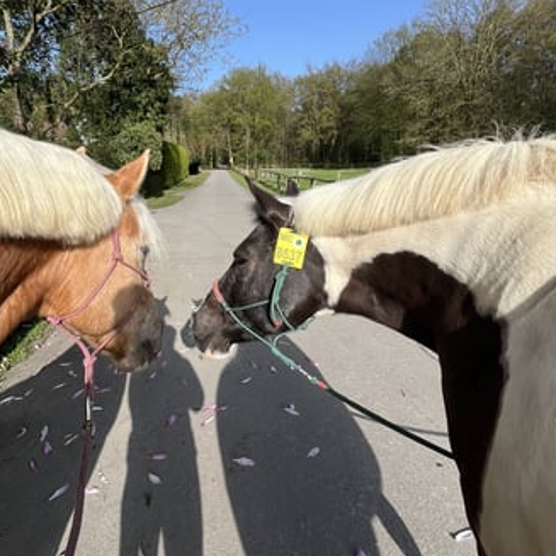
Q: So how far away from us is the lead rope at pixel (298,368) in this picture, in m? Just the number.
A: 1.61
Q: Looking at this photo, is the spot at (397,201) or the spot at (295,300) farther from where the picture was taken?
A: spot at (295,300)
Q: What's the camera depth reading for the spot at (295,272), in m? Just the number.
A: 1.55
Q: At what distance from the camera does the spot at (68,276) appear, in m? Just the number.
A: 1.33
